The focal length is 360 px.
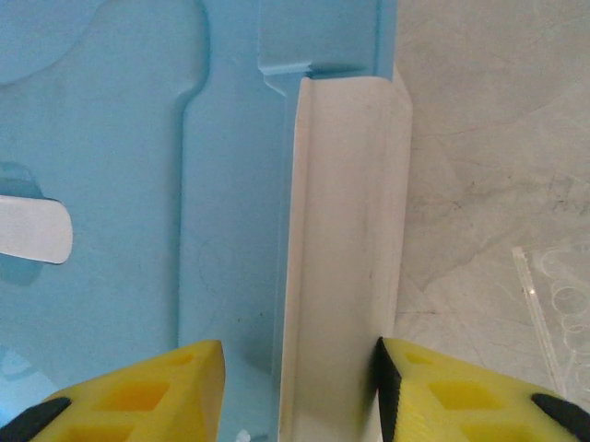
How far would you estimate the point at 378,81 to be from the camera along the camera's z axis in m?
0.08

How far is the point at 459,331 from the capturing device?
9.18 inches

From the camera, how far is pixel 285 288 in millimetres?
85

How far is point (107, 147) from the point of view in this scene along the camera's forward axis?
120 millimetres

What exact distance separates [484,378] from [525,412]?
0.43 inches

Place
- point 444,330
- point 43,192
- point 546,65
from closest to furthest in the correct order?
1. point 43,192
2. point 546,65
3. point 444,330

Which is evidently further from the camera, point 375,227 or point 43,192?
point 43,192

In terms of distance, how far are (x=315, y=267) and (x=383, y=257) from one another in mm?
16

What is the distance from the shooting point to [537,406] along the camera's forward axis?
0.06m

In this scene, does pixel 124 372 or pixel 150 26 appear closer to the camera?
pixel 124 372

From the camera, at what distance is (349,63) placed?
8.0 centimetres

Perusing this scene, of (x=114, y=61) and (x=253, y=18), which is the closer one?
(x=253, y=18)

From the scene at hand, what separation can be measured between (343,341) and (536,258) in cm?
18.3

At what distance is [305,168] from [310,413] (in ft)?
0.19

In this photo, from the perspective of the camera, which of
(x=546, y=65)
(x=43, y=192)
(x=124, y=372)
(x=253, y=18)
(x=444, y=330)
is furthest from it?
(x=444, y=330)

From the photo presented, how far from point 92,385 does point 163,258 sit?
48 mm

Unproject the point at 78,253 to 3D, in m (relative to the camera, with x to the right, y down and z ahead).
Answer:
(-0.076, 0.011, 0.129)

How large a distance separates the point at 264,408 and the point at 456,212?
0.18m

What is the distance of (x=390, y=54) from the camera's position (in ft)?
0.26

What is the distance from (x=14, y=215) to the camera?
0.474ft

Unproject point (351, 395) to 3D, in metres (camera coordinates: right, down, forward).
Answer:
(0.014, 0.039, 0.082)

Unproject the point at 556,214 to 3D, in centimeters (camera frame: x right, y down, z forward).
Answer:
(15.1, -0.5, 20.4)

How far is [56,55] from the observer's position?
13.0 centimetres
